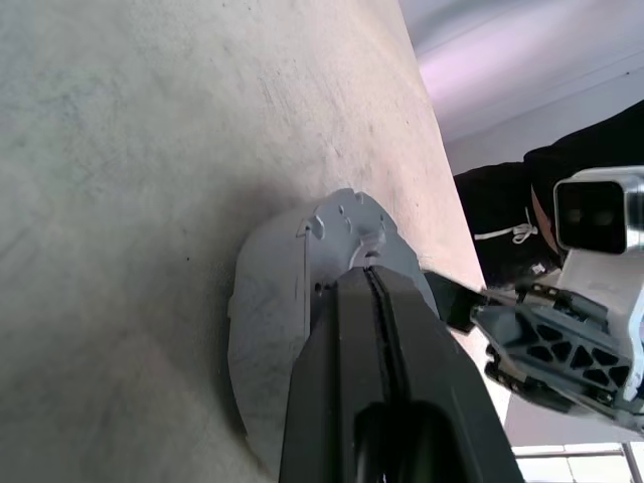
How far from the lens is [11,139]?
0.074m

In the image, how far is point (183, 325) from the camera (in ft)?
0.321

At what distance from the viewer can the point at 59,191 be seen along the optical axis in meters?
0.079

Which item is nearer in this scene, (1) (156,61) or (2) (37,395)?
(2) (37,395)

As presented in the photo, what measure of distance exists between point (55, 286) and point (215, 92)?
0.087 m

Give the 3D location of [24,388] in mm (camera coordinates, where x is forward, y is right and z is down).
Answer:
(65, -50, 24)

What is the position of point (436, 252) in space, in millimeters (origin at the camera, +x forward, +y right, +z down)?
(352, 101, 7)

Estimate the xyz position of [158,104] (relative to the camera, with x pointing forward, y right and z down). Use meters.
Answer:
(0.110, -0.046, -0.039)

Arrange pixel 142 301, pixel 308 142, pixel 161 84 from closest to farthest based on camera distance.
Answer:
1. pixel 142 301
2. pixel 161 84
3. pixel 308 142

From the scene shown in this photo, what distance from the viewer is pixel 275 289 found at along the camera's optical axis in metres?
0.097

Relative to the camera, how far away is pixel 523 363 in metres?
0.162

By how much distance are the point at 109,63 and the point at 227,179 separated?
0.045m

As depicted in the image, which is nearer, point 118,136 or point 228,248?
point 118,136

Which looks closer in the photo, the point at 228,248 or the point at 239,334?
the point at 239,334

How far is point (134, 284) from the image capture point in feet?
0.292

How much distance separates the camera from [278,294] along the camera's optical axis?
0.316ft

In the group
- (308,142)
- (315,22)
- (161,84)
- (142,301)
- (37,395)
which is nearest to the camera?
(37,395)

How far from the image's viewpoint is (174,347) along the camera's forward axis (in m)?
0.094

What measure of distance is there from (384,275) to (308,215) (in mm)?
26

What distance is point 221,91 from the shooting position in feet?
0.453

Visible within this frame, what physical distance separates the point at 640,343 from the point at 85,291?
0.690 ft

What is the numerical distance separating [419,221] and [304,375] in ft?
0.909
